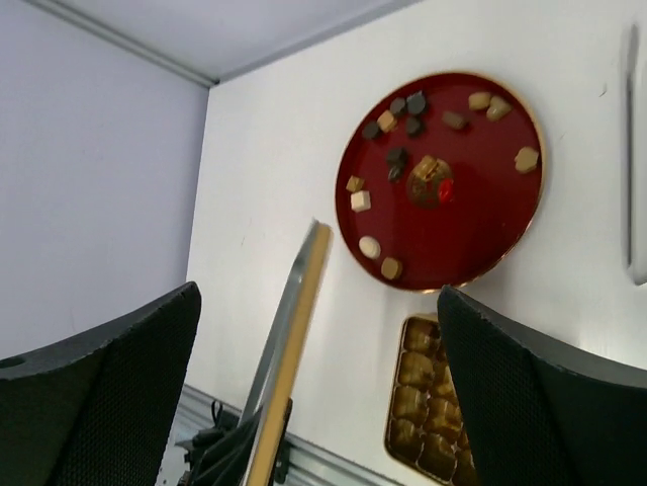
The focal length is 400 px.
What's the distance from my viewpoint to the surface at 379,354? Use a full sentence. Looking through the camera, the surface at 379,354 is about 57.2 centimeters away.
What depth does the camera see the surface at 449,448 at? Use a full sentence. From the viewpoint of this photo, the surface at 449,448 is 44.6 centimeters away.
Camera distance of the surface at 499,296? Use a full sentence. The camera sees the surface at 499,296 at a depth of 47.6 centimeters.
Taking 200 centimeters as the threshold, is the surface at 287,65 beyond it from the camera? no
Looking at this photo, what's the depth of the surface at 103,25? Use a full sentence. The surface at 103,25 appears at a camera distance of 78.3 centimeters.
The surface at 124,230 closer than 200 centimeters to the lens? yes
